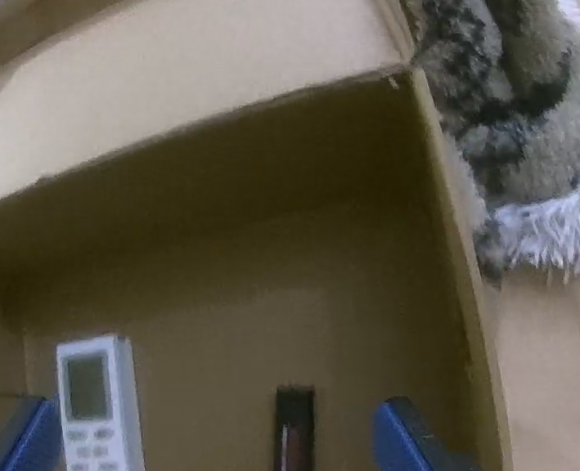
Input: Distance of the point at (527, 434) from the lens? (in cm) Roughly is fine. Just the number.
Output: 21
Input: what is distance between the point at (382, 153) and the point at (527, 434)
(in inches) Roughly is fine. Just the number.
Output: 6
